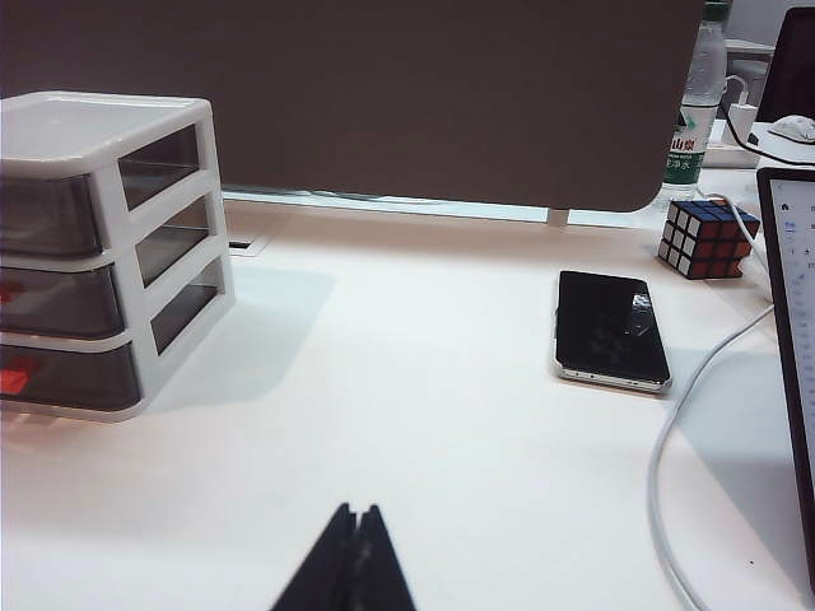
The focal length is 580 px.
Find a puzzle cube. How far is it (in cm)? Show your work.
Position in the image: (707, 237)
Opposite edges: (702, 200), (705, 278)
Apparent size = √((705 − 702)² + (278 − 200)²) = 78 px
Physical size ≈ 7.4 cm
Distance = focal length × physical size / apparent size = 580 × 7.4 / 78 = 55.0 cm
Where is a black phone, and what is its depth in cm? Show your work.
Position in the image: (610, 329)
Opposite edges: (555, 327), (659, 336)
Apparent size = √((659 − 555)² + (336 − 327)²) = 104 px
Physical size ≈ 7.8 cm
Distance = focal length × physical size / apparent size = 580 × 7.8 / 104 = 43.5 cm
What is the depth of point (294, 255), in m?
0.570
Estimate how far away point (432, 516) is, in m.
0.298
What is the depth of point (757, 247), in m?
0.491
